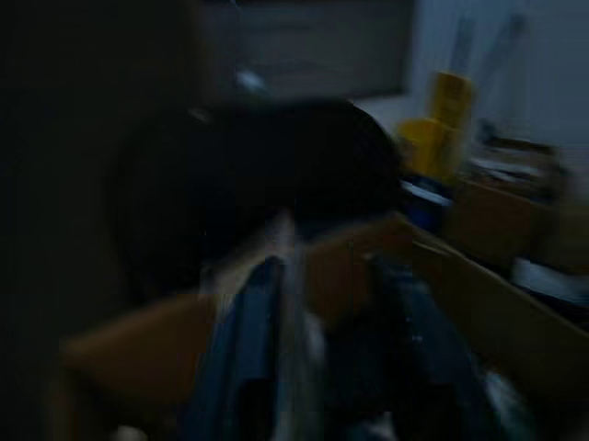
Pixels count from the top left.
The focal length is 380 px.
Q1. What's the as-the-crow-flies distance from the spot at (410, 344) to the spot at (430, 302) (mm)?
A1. 14 mm

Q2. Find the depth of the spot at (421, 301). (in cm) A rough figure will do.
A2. 8 cm

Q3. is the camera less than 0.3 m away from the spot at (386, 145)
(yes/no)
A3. No

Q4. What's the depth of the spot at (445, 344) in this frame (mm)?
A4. 73 mm

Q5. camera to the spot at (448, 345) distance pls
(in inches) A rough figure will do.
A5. 3 in

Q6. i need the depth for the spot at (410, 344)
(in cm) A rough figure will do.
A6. 7 cm

